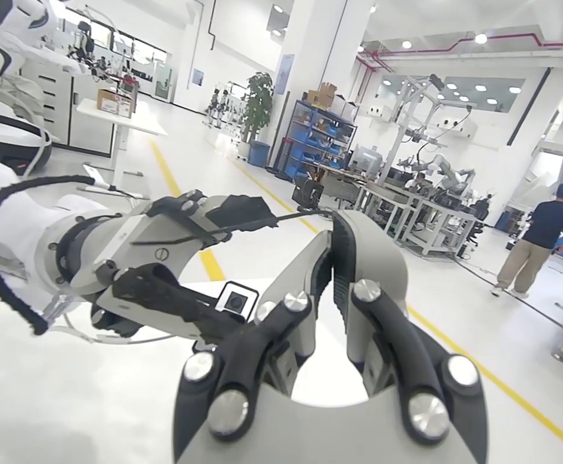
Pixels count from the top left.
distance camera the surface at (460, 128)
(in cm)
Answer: Maybe 569 centimeters.
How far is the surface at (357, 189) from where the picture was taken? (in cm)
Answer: The camera is 447 centimeters from the surface at (357, 189).
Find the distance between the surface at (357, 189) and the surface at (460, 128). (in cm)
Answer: Roughly 375 centimeters in a straight line.
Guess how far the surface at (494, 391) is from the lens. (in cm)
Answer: Roughly 150 centimeters.
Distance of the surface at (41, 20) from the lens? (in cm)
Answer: Somewhere near 210 centimeters.
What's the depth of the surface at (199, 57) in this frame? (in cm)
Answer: It's about 670 centimeters away.
